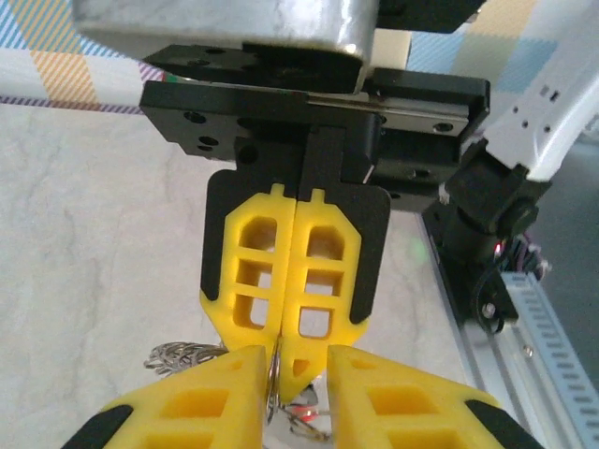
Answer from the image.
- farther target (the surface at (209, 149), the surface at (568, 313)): surface at (568, 313)
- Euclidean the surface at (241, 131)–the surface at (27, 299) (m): 0.379
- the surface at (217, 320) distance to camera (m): 0.108
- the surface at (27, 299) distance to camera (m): 0.372
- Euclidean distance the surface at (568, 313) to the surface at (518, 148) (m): 0.217
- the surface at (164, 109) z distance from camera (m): 0.106
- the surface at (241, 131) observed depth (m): 0.113
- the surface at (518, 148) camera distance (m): 0.334
